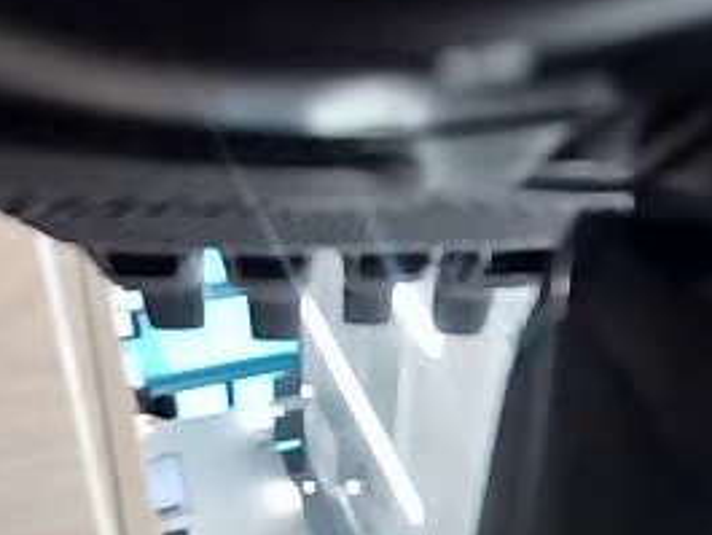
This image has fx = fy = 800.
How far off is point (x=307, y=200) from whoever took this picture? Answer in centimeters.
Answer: It's about 7.0cm away.
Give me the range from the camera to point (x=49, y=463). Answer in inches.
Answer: 7.6in.
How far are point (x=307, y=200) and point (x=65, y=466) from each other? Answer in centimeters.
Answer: About 15.3cm, straight-line.
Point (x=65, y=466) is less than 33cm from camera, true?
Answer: Yes.
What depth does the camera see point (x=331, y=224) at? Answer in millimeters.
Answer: Its depth is about 74mm.
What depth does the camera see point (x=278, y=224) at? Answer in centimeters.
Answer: Its depth is about 7.4cm.
